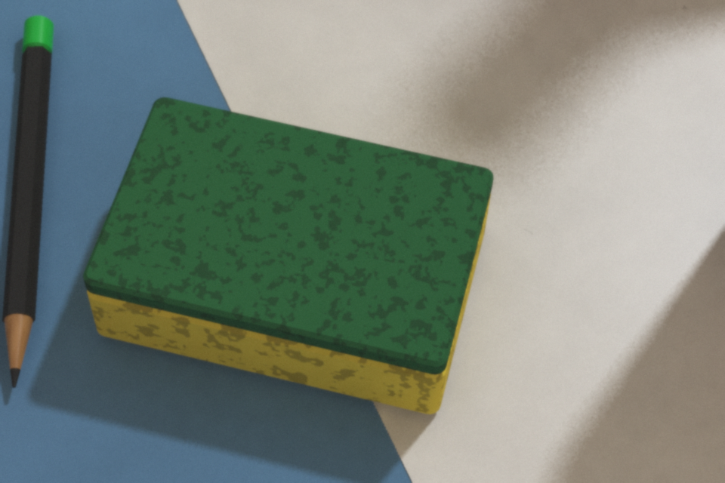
The scene depth at the point at (235, 133) is 15 in.
Relative to the camera, the pencil at (27, 189) sits at a depth of 16 in.
The vector from the pencil at (27, 189) to the point at (280, 305) has a length of 3 in.
The distance between the lens and the point at (95, 279) is 14 in.
From where the picture was taken, the sponge at (291, 253) is about 14 in away.
The distance from the camera to the point at (166, 250) is 14 in.
Relative to the camera, the point at (391, 298) sits at a depth of 14 in.
